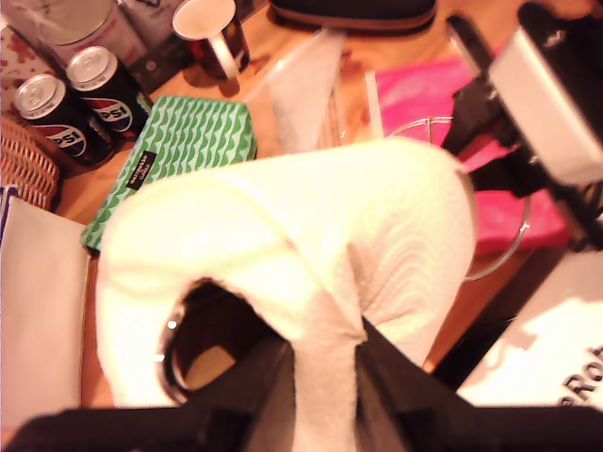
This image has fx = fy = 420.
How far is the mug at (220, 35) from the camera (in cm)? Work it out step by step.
True span: about 6.9 cm
Endpoints: (189, 45), (241, 30)
Apparent span = sqrt((241 - 189)^2 + (45 - 30)^2) = 54 px
Distance = focal length * true span / apparent span = 420 * 6.9 / 54 = 53.7 cm
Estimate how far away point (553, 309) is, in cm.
38.4
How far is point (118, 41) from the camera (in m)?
0.54
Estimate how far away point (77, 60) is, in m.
0.49
